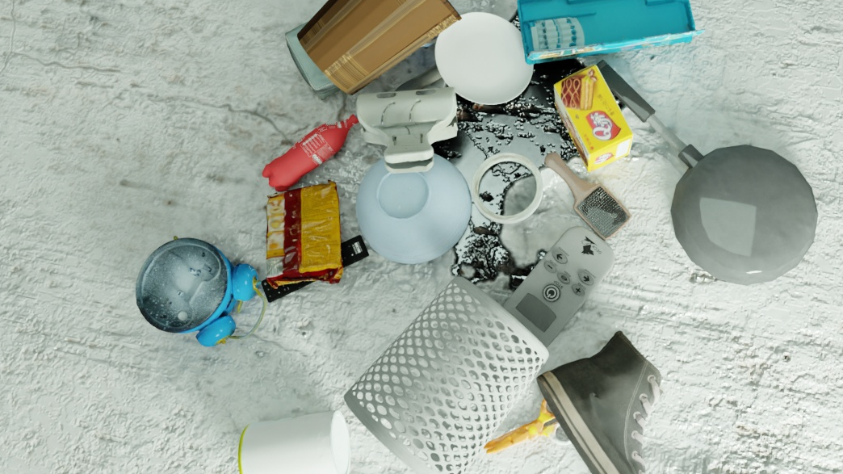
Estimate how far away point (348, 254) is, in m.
0.943
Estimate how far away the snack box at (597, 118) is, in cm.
93.3
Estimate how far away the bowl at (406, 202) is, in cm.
92.8
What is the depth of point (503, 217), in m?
0.949
